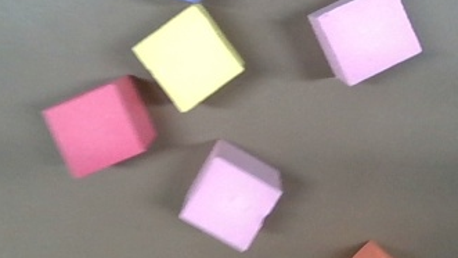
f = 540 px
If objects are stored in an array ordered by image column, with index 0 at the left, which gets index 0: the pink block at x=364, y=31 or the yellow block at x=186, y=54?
the yellow block
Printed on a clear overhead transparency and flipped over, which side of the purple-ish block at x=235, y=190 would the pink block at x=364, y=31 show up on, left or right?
left
